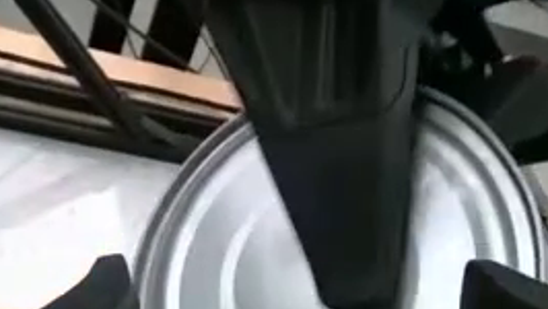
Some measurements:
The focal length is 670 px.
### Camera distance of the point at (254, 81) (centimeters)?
14.3

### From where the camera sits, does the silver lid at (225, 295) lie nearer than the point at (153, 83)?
yes

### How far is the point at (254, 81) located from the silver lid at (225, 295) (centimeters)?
4.7

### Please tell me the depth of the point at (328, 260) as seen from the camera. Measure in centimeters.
12.7

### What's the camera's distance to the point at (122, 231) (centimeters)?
59.3

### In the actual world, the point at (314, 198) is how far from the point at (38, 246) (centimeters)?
47.0

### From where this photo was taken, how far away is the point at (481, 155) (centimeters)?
12.5

